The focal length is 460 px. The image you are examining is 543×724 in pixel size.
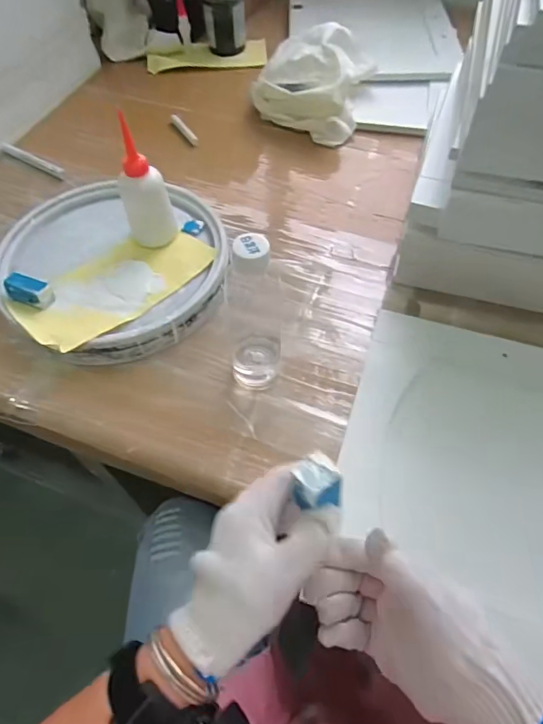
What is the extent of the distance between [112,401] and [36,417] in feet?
0.267

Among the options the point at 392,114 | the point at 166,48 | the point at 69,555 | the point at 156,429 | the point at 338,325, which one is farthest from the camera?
the point at 69,555

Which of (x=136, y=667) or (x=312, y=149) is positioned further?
(x=312, y=149)

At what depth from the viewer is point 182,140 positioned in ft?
2.577

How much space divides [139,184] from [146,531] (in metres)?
0.407

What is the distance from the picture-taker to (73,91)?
2.830 feet

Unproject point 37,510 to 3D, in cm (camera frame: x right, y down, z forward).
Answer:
(-67.2, 42.6, 133.0)

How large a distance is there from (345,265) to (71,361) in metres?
0.370

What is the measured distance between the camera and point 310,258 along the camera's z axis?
63.4 cm

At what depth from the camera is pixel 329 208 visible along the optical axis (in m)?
0.701

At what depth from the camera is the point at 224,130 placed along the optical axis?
31.71 inches

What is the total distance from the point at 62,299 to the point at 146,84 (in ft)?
1.852

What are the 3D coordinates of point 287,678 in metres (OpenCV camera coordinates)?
(0.019, 0.368, 0.539)

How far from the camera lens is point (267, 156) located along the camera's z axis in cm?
77.6

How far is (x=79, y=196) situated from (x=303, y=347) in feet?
1.332

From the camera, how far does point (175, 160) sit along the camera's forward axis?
29.74 inches

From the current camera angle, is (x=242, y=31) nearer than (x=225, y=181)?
No

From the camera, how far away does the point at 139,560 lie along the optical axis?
1.724 ft

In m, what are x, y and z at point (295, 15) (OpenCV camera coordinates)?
(0.051, -0.740, 0.992)

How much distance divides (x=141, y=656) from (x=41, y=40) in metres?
0.912

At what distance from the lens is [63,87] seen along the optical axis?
0.840 meters

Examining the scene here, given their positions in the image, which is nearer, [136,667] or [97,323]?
[136,667]

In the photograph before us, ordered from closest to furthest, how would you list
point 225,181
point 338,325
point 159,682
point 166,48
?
point 159,682, point 338,325, point 225,181, point 166,48
